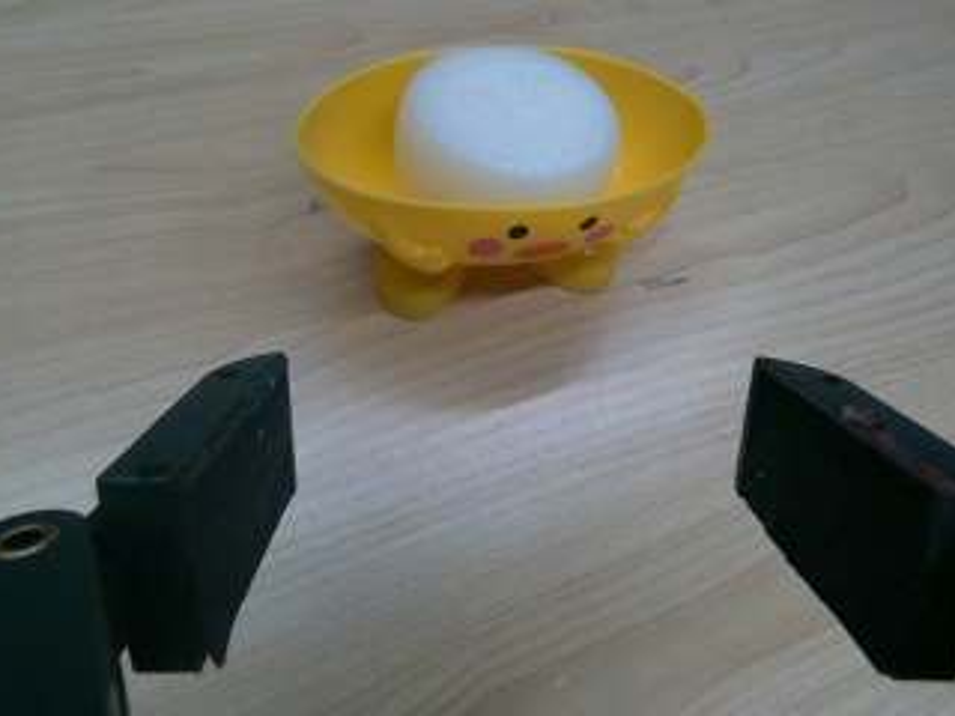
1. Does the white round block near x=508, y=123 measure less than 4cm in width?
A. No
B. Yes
A. No
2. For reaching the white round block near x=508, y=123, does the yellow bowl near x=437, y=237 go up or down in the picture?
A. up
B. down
A. up
